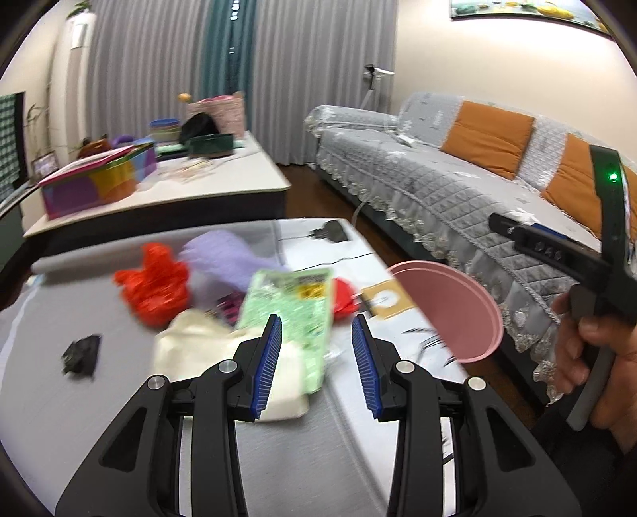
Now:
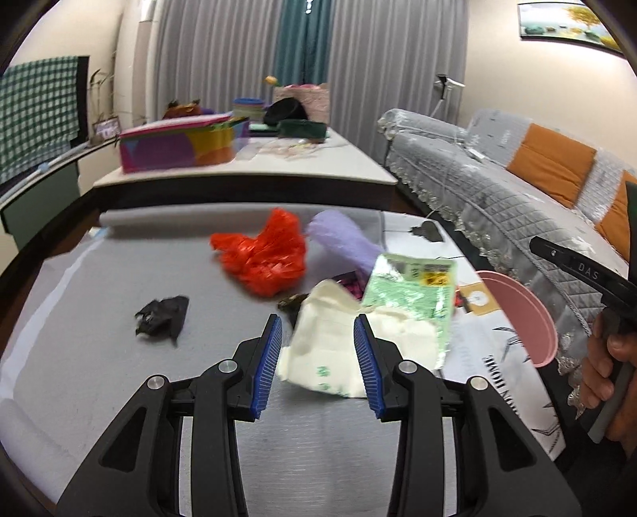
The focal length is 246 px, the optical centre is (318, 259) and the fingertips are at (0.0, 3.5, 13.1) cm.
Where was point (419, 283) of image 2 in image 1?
[296, 297]
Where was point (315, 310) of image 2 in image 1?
[174, 342]
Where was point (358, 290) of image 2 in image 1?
[236, 312]
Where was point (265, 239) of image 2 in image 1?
[145, 274]
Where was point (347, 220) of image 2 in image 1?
[231, 239]
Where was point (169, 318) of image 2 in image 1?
[81, 358]
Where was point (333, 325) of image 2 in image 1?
[200, 353]
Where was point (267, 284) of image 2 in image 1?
[154, 317]
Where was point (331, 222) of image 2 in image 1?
[206, 246]
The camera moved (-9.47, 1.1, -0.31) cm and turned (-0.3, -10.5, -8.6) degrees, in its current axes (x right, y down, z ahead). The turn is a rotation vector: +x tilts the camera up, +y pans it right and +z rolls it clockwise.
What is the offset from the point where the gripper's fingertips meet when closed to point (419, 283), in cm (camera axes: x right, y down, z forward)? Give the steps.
In image 1: (296, 297)
Lens distortion: too large to triangulate
Estimated depth ≈ 25.4 cm
Right of the camera ≈ 11.1 cm
Down from the camera ≈ 2.7 cm
From the fingertips = (right, down, depth) - fingertips = (11.1, 2.7, 25.4) - (0.0, 3.5, 13.1) = (11.1, -0.8, 12.3) cm
Would closing now pinch that exact spot? no
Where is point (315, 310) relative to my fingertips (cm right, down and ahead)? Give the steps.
In image 1: (174, 342)
Lens distortion: too large to triangulate
Estimated depth ≈ 19.5 cm
Right of the camera = (x - centre x) × depth / focal length = (315 - 318) × 19.5 / 246 = -0.2 cm
Down from the camera = (y - centre y) × depth / focal length = (310 - 259) × 19.5 / 246 = 4.0 cm
From the fingertips = (right, down, depth) - fingertips = (-0.2, 4.0, 19.5) - (0.0, 3.5, 13.1) = (-0.2, 0.5, 6.4) cm
Would closing now pinch that exact spot? no
